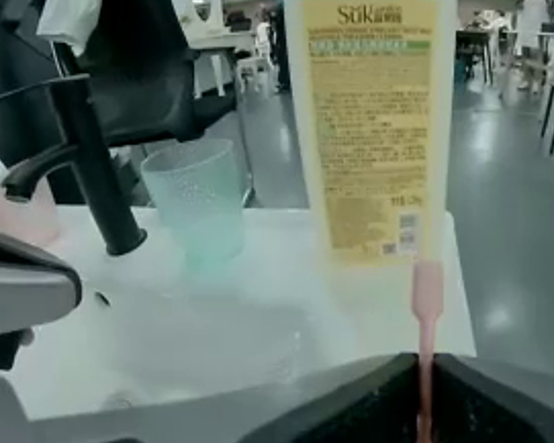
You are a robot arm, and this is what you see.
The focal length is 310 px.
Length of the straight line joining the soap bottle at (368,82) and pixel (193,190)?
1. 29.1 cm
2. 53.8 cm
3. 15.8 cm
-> 3. 15.8 cm
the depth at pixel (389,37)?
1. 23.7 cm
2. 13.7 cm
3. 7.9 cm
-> 2. 13.7 cm
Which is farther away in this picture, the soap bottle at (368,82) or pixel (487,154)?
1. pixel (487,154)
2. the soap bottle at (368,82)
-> 1. pixel (487,154)
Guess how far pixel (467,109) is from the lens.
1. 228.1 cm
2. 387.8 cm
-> 1. 228.1 cm
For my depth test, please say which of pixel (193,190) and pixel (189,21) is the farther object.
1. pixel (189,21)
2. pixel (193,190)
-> 1. pixel (189,21)
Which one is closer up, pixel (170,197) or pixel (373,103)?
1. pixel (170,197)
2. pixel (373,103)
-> 2. pixel (373,103)
